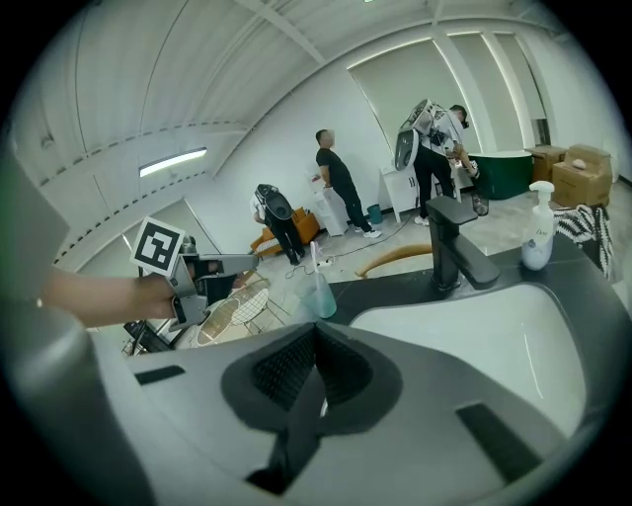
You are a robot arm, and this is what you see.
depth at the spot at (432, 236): 23 centimeters
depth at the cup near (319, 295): 32 centimeters
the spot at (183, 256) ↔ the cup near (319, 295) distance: 26 centimeters
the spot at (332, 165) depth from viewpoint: 180 centimeters
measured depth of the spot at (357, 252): 191 centimeters
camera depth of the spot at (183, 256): 16 centimeters
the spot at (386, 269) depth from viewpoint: 140 centimeters
